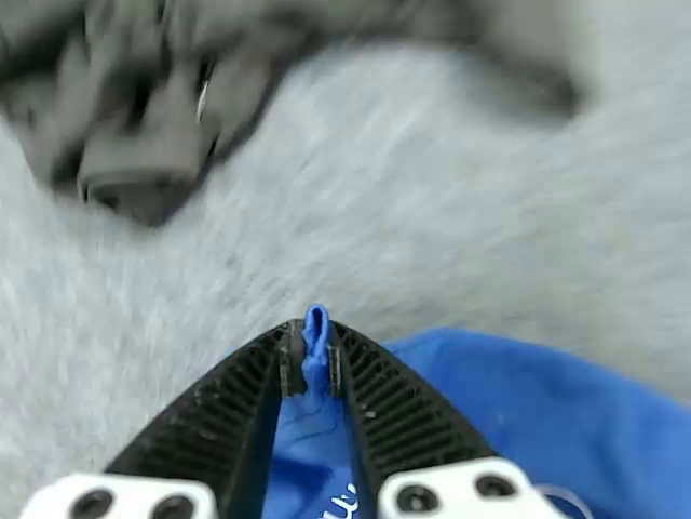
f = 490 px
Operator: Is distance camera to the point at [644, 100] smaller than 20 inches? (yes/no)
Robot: yes
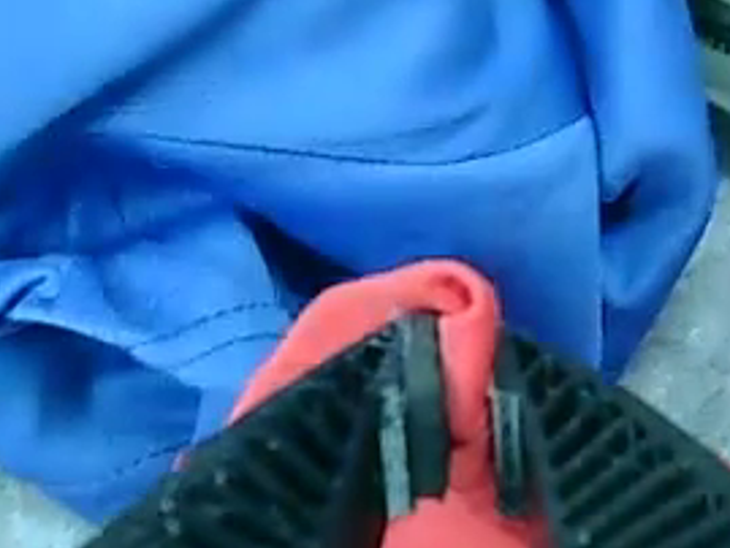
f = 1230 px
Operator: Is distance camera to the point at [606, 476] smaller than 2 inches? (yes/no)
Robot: no
